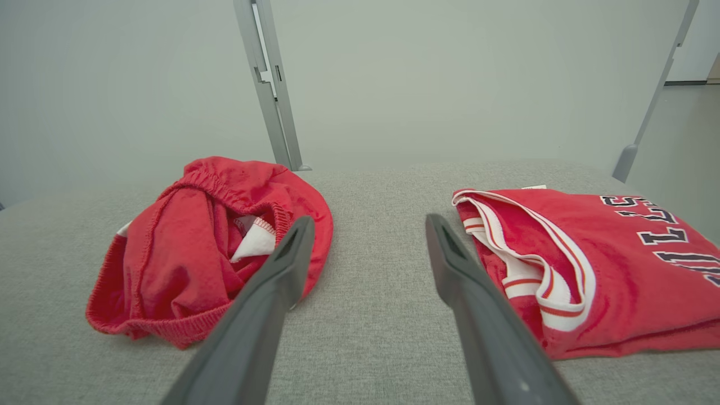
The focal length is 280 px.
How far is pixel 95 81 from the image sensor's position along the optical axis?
0.678 metres

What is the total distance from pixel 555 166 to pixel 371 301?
0.387 metres

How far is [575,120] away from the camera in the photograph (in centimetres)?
72.8

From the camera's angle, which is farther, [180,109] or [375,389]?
[180,109]

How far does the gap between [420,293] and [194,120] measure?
762mm

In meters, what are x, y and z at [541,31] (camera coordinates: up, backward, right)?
(0.394, -0.621, 0.423)

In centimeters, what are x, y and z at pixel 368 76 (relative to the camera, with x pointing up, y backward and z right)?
(30.4, -67.4, 2.4)

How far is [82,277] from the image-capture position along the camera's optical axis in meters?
0.269

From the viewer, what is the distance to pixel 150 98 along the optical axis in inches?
27.61

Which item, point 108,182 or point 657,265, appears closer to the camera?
point 657,265

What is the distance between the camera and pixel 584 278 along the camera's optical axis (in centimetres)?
18.8

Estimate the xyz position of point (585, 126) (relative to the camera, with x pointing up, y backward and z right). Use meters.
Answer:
(0.206, -0.736, 0.618)

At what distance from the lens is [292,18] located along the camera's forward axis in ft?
2.008

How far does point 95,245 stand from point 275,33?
550mm

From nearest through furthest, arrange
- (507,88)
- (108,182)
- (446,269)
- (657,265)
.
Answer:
(446,269) → (657,265) → (507,88) → (108,182)

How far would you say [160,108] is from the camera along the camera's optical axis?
71.5cm

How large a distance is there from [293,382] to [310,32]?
67.8 centimetres

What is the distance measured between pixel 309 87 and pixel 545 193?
1.914ft

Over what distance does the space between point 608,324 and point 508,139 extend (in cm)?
68.3

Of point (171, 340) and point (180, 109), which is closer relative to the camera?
point (171, 340)

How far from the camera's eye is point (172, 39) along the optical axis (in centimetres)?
63.2

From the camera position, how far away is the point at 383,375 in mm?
177

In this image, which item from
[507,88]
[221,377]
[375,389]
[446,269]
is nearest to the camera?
[221,377]
